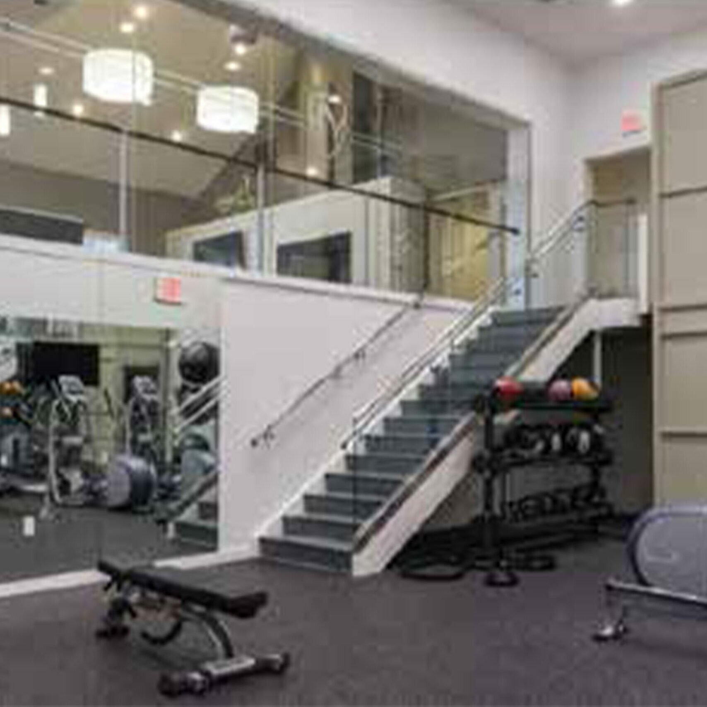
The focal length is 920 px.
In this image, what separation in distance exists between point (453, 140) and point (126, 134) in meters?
4.90

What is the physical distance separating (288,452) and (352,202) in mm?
2834

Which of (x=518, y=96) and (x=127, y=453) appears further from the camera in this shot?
(x=518, y=96)

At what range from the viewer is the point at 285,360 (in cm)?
805

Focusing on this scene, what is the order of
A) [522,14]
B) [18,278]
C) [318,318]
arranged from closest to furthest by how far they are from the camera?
1. [18,278]
2. [318,318]
3. [522,14]

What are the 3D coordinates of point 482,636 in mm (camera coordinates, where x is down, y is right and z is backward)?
(1641, 750, -5348)

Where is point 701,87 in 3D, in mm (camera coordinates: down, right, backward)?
(-2421, 3169, -8406)

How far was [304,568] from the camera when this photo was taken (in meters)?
7.33

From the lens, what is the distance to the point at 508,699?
4.28 metres

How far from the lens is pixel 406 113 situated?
10.5m

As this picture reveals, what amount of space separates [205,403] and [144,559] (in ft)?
4.33

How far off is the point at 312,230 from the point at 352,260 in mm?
587

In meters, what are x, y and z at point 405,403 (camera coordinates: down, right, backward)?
(0.49, 0.51, -9.12)

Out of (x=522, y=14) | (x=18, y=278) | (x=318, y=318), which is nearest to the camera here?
(x=18, y=278)

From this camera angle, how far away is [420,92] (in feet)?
32.6

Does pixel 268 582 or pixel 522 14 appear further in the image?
pixel 522 14

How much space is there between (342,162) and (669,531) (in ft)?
18.3

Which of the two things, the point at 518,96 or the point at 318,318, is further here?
the point at 518,96

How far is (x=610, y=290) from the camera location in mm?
9742

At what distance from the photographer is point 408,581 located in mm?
6816

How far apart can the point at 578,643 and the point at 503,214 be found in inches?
262

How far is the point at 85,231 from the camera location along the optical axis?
23.1ft

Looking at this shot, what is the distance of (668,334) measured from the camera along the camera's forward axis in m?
8.54
